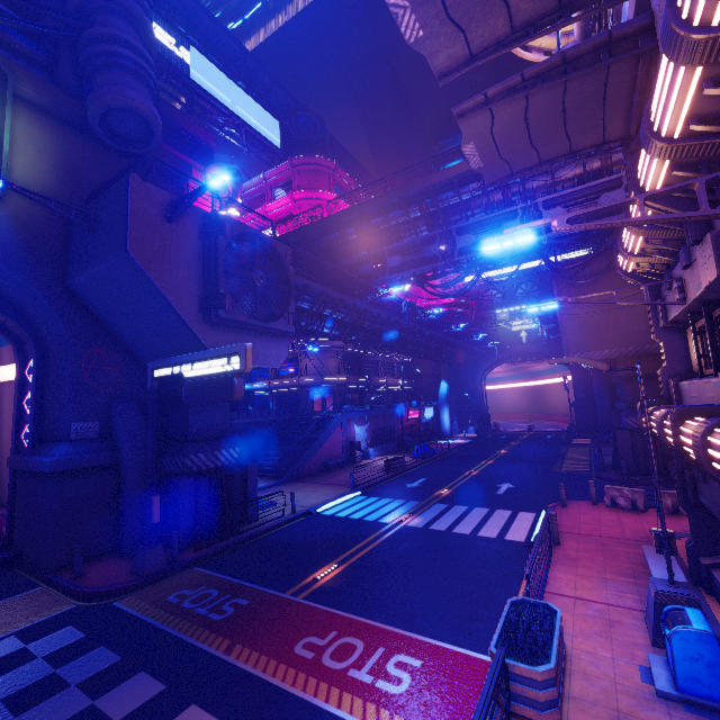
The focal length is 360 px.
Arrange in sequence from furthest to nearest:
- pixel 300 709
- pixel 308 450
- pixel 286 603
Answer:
1. pixel 308 450
2. pixel 286 603
3. pixel 300 709

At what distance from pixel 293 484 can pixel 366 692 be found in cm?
1927

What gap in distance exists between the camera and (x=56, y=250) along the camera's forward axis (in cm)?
1422

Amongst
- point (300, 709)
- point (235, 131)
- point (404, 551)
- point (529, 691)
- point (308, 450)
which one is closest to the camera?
point (529, 691)

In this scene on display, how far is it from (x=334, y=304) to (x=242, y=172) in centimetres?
4024

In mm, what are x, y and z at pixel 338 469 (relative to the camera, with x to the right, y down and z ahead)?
(-1842, 9212, 30234)

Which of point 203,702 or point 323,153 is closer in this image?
point 203,702

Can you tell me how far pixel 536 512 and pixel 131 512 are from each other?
17.4 m

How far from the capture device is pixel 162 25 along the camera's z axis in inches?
1384

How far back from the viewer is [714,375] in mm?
7367

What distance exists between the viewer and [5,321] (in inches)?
619

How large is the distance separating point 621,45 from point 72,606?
20132mm

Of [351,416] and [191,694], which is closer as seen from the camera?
[191,694]

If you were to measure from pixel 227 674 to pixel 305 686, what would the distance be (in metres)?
1.76

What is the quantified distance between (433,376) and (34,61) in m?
53.4

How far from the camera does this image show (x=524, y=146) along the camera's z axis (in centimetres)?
1083

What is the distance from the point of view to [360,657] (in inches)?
308

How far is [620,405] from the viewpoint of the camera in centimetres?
4481

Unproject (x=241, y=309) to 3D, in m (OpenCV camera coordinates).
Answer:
(-4.63, -1.95, 14.05)

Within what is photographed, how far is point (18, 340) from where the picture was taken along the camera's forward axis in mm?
16500

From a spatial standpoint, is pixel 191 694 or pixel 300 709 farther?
pixel 191 694

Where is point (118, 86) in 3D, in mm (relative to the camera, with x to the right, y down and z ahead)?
(-9285, -10540, 13852)

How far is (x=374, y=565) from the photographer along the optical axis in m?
12.3
